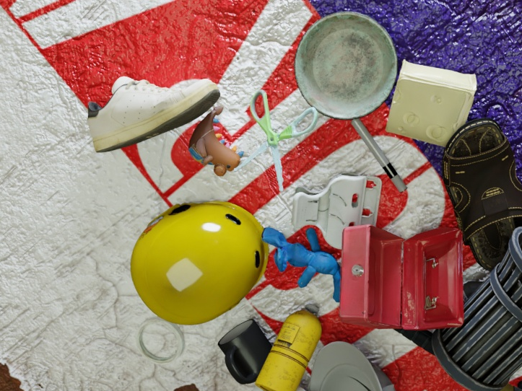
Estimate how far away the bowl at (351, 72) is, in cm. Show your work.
Edges: (345, 11), (345, 119)
Actual span across the view ≈ 16.6 cm
Span in pixels = 119 - 11 = 108 px
Focal length ≈ 660 px
Depth = focal length × actual span / span in pixels = 660 × 16.6 / 108 = 101.4 cm
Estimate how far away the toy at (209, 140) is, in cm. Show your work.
Edges: (203, 119), (222, 176)
Actual span across the view ≈ 9.9 cm
Span in pixels = √((222 - 203)² + (176 - 119)²) = 60 px
Depth = focal length × actual span / span in pixels = 660 × 9.9 / 60 = 108.9 cm
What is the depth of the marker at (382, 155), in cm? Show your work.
Edges: (354, 118), (404, 191)
Actual span across the view ≈ 14.2 cm
Span in pixels = √((404 - 354)² + (191 - 118)²) = 88 px
Depth = focal length × actual span / span in pixels = 660 × 14.2 / 88 = 106.5 cm
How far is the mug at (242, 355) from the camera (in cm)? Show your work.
Edges: (224, 335), (255, 381)
Actual span across the view ≈ 9.8 cm
Span in pixels = √((255 - 224)² + (381 - 335)²) = 55 px
Depth = focal length × actual span / span in pixels = 660 × 9.8 / 55 = 117.6 cm
